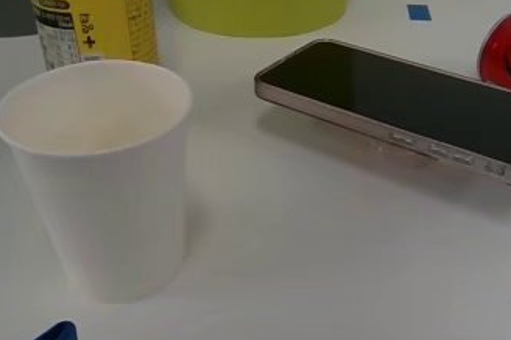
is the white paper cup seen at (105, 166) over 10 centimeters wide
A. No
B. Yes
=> A.
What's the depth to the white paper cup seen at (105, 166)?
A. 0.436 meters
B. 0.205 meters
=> B.
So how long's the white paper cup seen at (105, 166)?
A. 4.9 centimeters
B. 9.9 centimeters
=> B.
